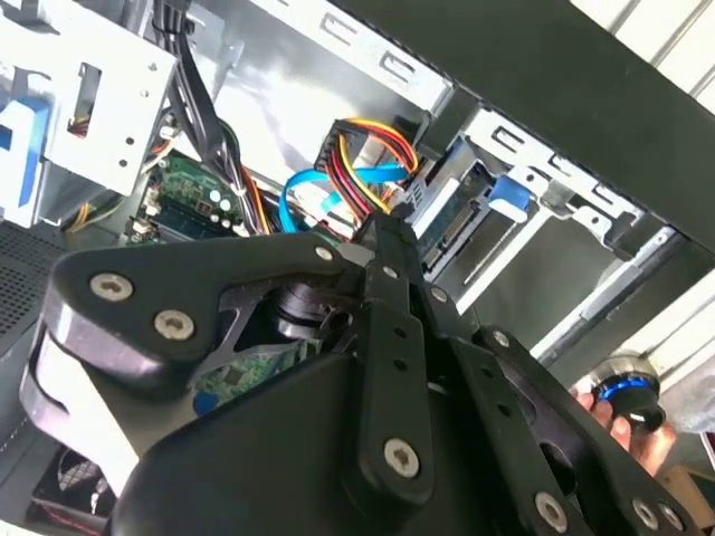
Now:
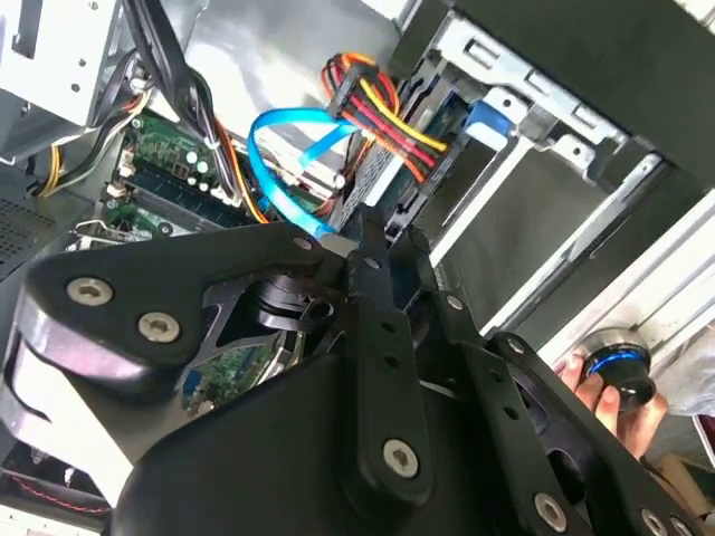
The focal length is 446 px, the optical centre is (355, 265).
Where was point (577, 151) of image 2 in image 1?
[595, 220]
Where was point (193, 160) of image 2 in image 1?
[217, 198]
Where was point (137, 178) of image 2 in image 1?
[163, 216]
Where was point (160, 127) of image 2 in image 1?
[185, 167]
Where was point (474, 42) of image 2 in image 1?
[501, 129]
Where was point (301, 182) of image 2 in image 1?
[323, 220]
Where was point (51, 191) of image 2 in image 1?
[79, 227]
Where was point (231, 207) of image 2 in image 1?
hidden
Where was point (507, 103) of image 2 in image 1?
[530, 178]
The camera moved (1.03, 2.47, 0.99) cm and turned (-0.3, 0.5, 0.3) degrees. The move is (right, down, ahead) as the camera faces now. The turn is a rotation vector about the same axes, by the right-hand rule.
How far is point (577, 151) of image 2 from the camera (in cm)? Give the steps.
Match in image 1: (595, 220)
Lens distortion: small
Without the rotation = (595, 220) rotated by (0.3, -0.5, -0.3) degrees = (590, 217)
Parallax in y = 217 − 151 = 66 px
Pixels from centre = 217 − 265 = -48 px
Depth = (focal length × move down − pixels from centre × move ahead) / parallax = (446 × 2.47 − (-48) × 0.99) / 66 = (1101.62 − (-47.52)) / 66 = 1149.14 / 66 = 17.4 cm
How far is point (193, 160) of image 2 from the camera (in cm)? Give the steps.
Match in image 1: (217, 198)
Lens distortion: small
Without the rotation = (217, 198) rotated by (0.3, -0.5, -0.3) degrees = (212, 196)
Parallax in y = 196 − 160 = 36 px
Pixels from centre = 196 − 265 = -69 px
Depth = (focal length × move down − pixels from centre × move ahead) / parallax = (446 × 2.47 − (-69) × 0.99) / 36 = (1101.62 − (-68.31)) / 36 = 1169.93 / 36 = 32.5 cm
